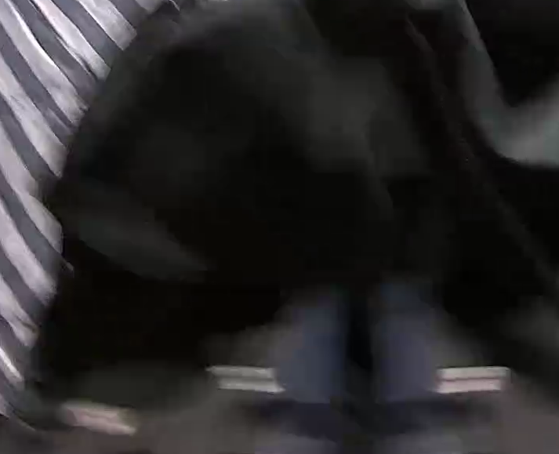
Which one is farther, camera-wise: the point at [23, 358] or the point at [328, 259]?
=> The point at [23, 358].
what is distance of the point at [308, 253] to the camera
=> About 12.1 centimetres.
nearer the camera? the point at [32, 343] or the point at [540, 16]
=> The point at [540, 16].
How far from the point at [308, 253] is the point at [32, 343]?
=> About 15.3 centimetres.
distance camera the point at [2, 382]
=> About 20.8 centimetres.
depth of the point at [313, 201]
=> About 11.9 centimetres.
